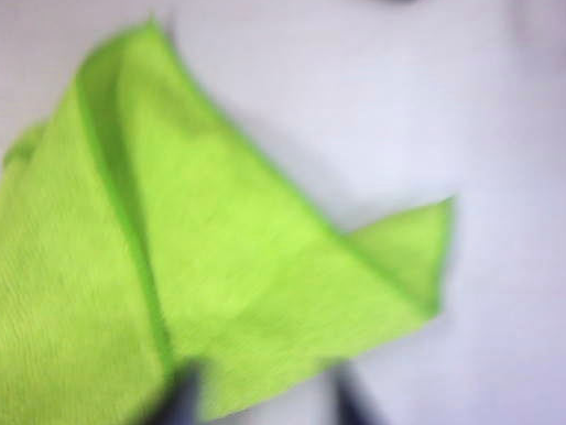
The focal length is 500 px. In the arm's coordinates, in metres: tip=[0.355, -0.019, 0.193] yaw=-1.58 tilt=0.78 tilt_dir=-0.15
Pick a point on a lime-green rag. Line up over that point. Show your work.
Lime-green rag: pixel (142, 247)
Spot straight below the gripper: (248, 324)
Gap right in the picture ≈ -0.050 m
Gap up in the picture ≈ 0.034 m
Picture right, in the arm's axes = (cos(yaw), sin(yaw)) = (cos(-1.58), sin(-1.58)) = (-0.009, -1.000)
Picture up, in the arm's axes = (-sin(yaw), cos(yaw)) = (1.000, -0.009)
Move = gap right × picture right + gap up × picture up = -0.050 × (-0.009, -1.000) + 0.034 × (1.000, -0.009) = (0.034, 0.050) m
Goal = tip + move = (0.355, -0.019) + (0.034, 0.050) = (0.389, 0.031) m
Distance to move = √(0.034² + 0.050²) = 0.060 m
Lined up already (within 0.02 m)? 0.060 ≥ 0.02, so no
